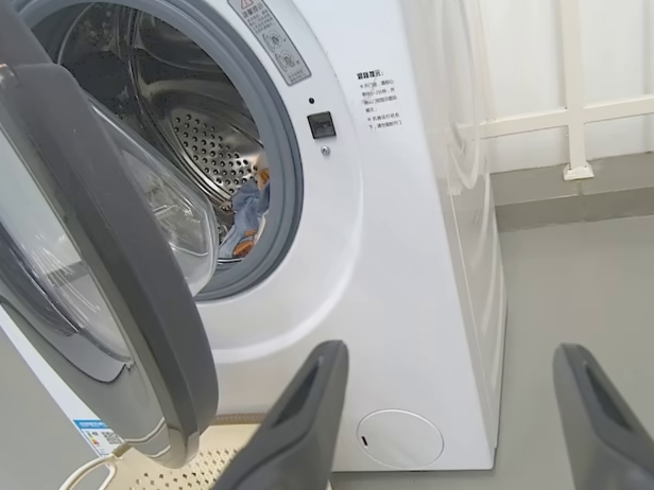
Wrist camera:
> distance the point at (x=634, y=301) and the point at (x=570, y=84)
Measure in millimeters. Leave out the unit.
494
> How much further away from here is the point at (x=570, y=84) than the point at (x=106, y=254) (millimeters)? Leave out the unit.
758
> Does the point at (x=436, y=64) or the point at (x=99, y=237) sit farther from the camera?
point at (x=436, y=64)
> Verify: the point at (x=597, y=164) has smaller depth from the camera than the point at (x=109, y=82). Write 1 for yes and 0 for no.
0
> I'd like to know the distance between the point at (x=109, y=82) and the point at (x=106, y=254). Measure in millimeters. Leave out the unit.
551
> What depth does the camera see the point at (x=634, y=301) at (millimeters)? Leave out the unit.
818
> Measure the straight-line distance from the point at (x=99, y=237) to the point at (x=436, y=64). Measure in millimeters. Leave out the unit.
341
